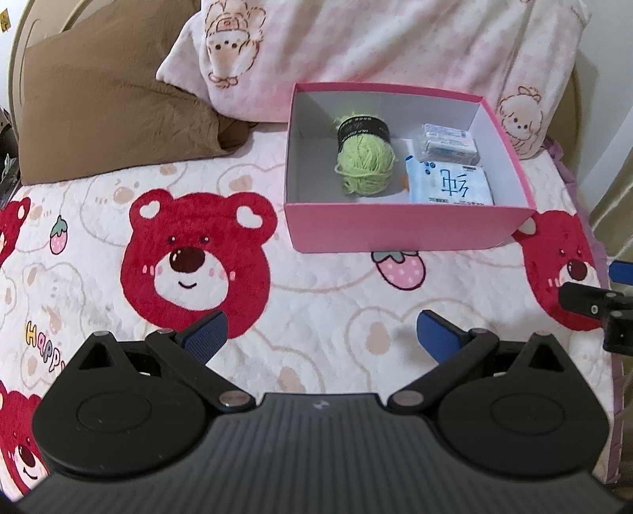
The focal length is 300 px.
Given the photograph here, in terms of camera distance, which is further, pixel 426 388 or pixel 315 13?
pixel 315 13

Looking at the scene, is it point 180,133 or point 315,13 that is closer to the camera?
point 315,13

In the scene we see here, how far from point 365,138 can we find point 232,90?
20.1 centimetres

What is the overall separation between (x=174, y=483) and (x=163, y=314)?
0.340 meters

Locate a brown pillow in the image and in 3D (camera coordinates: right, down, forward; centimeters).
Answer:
(107, 103), at (-34.6, -24.1, 34.9)

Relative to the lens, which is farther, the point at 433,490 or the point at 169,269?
the point at 169,269

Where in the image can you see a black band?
(373, 125)

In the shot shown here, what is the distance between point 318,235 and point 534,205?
25.3 centimetres

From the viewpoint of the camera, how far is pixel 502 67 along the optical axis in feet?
1.065

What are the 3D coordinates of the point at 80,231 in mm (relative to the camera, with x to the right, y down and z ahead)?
(-400, -32, 377)

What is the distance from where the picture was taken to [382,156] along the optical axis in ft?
1.156

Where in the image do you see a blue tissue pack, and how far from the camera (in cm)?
(450, 183), 34.7 cm

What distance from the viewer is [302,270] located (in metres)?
0.364

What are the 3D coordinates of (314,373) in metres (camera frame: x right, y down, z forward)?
(-0.005, 0.135, 0.306)

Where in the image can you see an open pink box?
(403, 228)

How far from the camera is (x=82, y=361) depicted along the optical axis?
0.066 m

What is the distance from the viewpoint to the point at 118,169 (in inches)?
16.35

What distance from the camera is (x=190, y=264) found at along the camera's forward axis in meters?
0.359

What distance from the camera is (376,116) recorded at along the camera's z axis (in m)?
0.405

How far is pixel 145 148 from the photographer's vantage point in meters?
0.392

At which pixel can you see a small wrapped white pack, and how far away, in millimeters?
[448,141], 387 millimeters

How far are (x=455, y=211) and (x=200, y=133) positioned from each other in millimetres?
363
